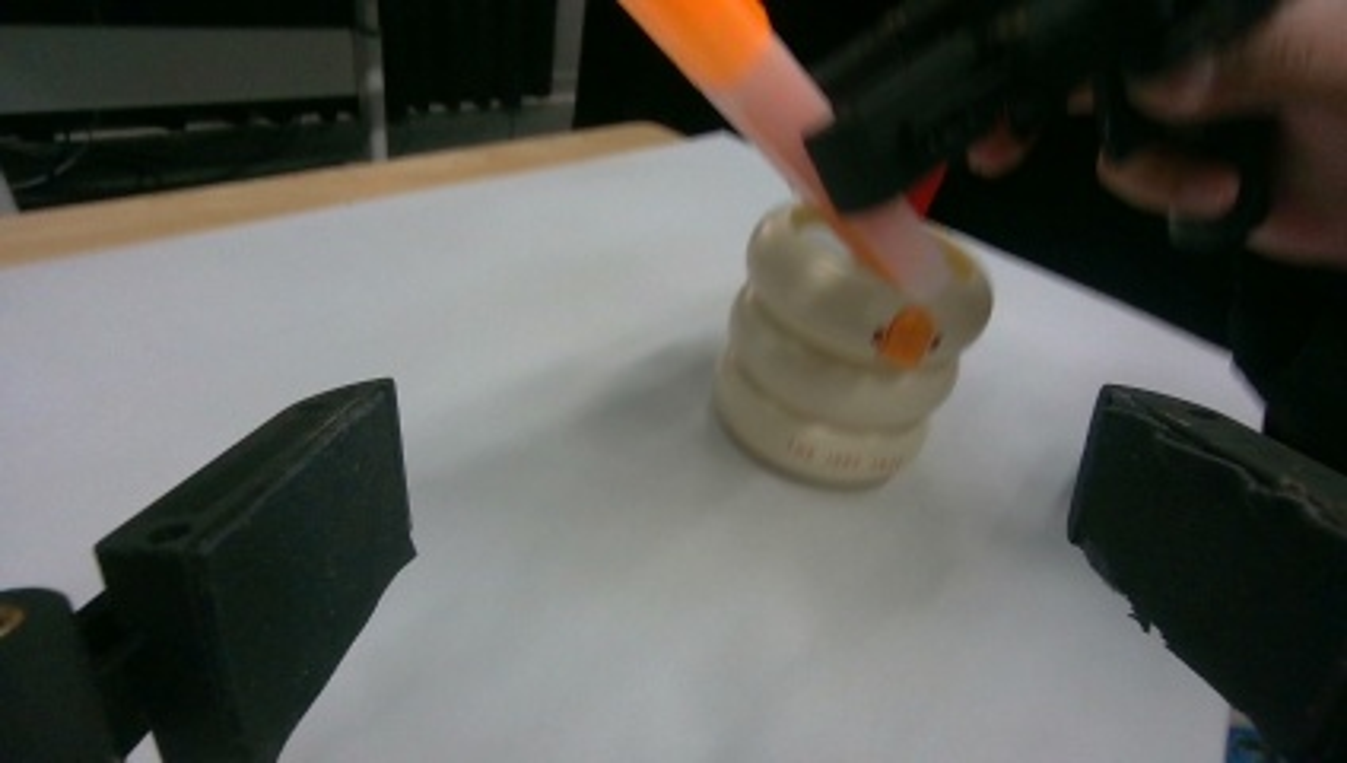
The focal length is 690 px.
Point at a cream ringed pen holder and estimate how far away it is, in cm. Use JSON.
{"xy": [821, 405], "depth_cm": 27.7}
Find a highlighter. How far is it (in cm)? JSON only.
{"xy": [713, 36], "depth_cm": 14.1}
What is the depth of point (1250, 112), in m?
0.179
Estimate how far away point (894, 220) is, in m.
0.174
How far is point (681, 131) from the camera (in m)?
1.488
